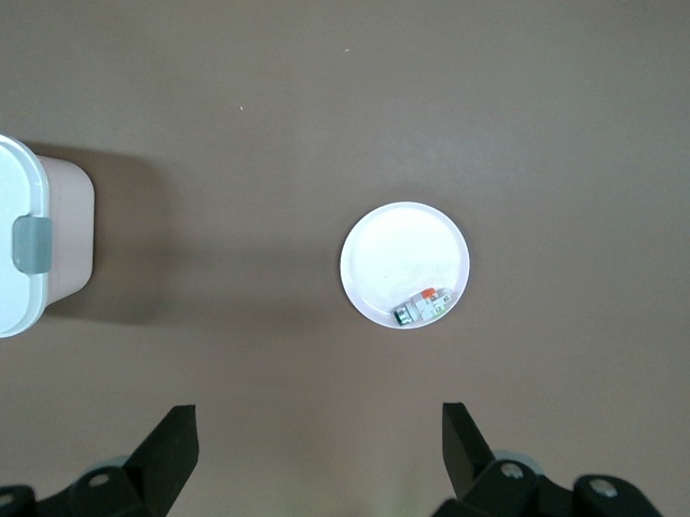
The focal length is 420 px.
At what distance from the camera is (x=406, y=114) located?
58.2 centimetres

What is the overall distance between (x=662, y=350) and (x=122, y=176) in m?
0.846

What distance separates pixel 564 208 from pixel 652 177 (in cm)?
12.8

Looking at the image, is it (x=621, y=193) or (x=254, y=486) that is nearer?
(x=621, y=193)

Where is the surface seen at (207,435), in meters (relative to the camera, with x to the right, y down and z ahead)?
(-0.226, 0.283, 0.669)

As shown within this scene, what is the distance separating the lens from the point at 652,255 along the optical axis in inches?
23.60

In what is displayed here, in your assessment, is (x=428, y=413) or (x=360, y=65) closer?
(x=360, y=65)

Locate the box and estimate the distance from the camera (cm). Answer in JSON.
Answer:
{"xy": [16, 236], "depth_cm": 46.8}

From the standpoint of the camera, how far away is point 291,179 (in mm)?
601

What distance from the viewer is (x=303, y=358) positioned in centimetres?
64.3

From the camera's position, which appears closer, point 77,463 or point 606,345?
point 606,345

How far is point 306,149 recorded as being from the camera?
1.949ft

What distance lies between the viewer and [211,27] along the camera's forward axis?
1.880 ft

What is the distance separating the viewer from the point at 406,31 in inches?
22.24

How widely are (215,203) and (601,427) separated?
0.683 meters

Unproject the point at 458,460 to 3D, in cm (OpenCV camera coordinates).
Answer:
(3.4, 6.1, 12.6)

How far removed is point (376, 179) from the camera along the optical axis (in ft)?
1.959

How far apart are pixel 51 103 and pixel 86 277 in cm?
25.5
